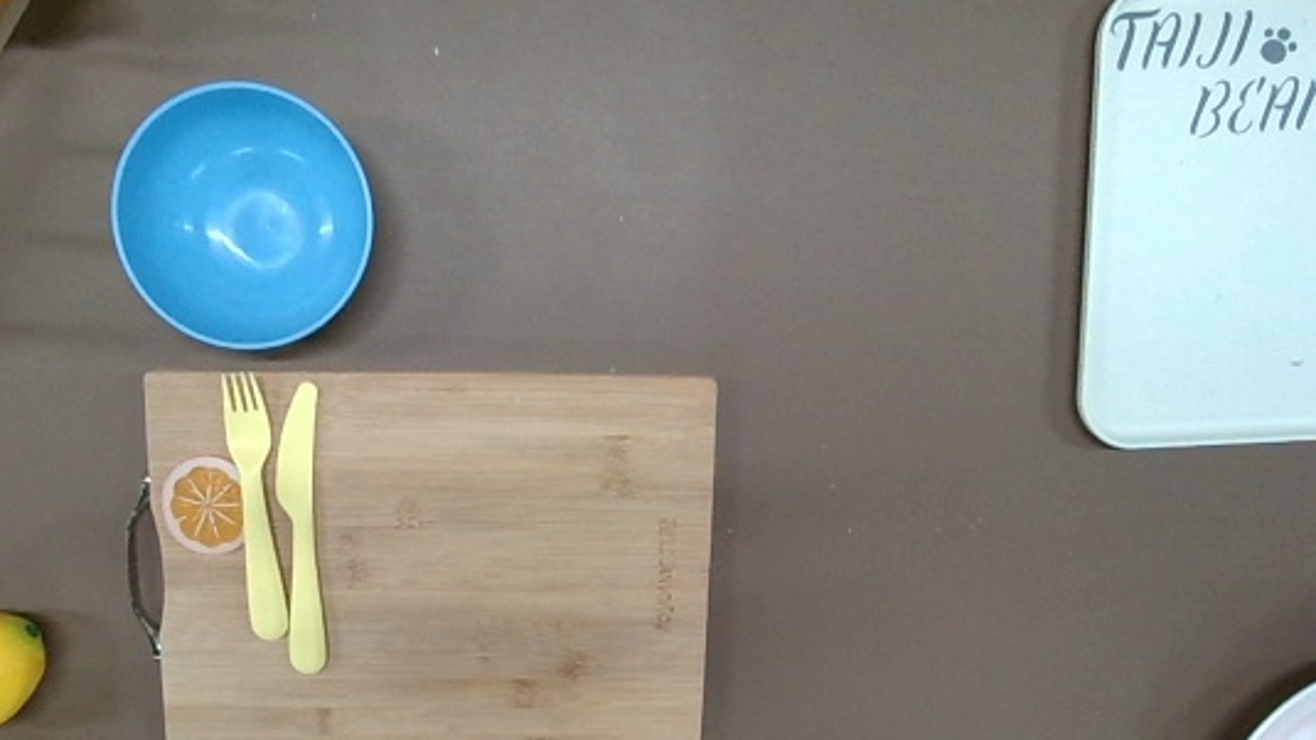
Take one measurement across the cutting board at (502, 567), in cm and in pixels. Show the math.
Actual span: about 32.2 cm
Opposite edges: (163, 564), (706, 569)
Span in the image = sqrt((706 - 163)^2 + (569 - 564)^2) = 543 px
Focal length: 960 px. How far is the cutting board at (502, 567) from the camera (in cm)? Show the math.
Distance = focal length * actual span / span in the image = 960 * 32.2 / 543 = 56.9 cm
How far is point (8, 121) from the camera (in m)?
0.528
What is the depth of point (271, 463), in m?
0.551
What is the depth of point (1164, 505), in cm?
58.1
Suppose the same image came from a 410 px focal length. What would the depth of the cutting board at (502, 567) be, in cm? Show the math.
Distance = focal length * actual span / span in the image = 410 * 32.2 / 543 = 24.3 cm
